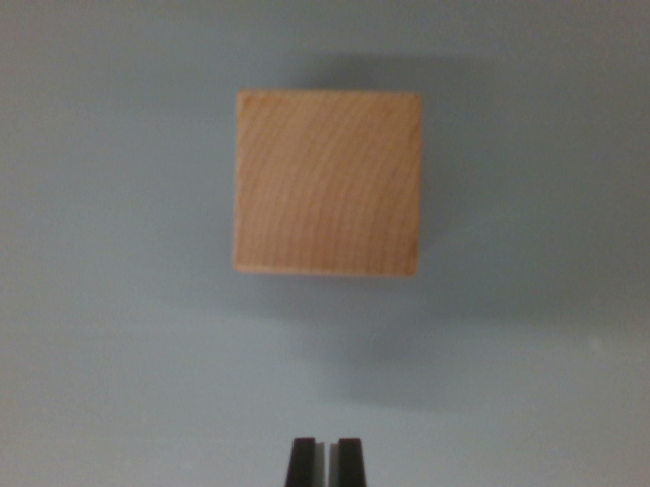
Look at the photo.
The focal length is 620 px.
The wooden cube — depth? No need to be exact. The camera is separated from the wooden cube by 6 in.
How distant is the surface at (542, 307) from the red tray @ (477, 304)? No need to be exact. I don't see the red tray anywhere in the frame.
